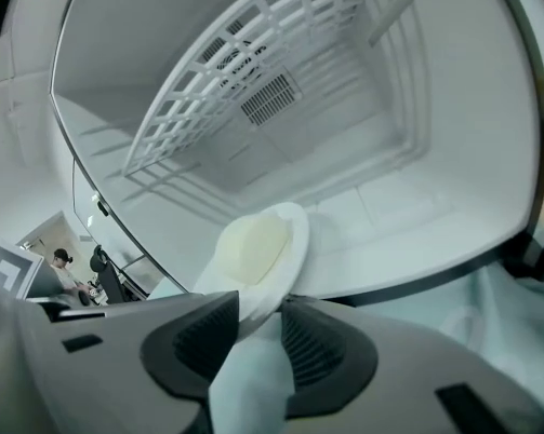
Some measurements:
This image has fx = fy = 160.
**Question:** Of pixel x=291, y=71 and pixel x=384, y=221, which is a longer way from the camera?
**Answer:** Pixel x=291, y=71, I'd say.

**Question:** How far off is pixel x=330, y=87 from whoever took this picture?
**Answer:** Looks like 0.198 m.

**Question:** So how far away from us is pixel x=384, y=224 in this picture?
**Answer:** Close to 0.151 m.

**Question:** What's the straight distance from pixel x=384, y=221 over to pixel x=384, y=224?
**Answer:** It comes to 0.003 m.

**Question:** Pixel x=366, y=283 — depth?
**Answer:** Roughly 0.118 m from the viewpoint.

